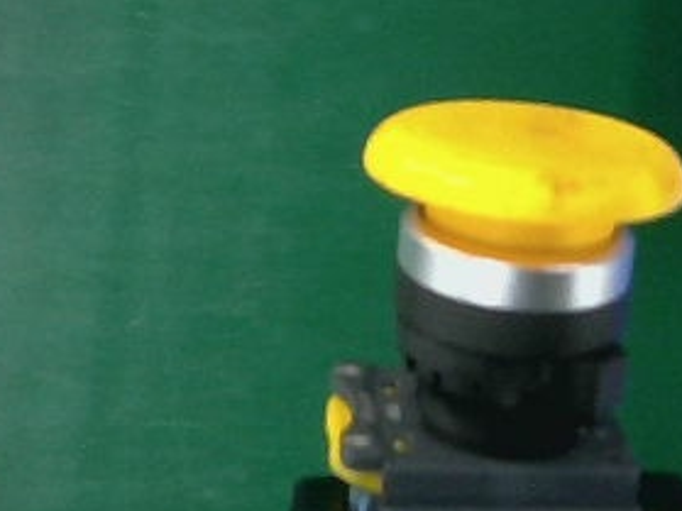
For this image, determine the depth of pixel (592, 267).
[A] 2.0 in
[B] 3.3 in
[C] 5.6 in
C
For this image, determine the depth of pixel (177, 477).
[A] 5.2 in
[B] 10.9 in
B
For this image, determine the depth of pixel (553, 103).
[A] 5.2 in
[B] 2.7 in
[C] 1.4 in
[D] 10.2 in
D
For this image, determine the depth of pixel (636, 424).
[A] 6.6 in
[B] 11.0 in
B
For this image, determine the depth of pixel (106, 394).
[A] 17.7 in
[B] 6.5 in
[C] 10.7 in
C
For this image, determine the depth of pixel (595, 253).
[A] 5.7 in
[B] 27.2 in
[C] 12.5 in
A
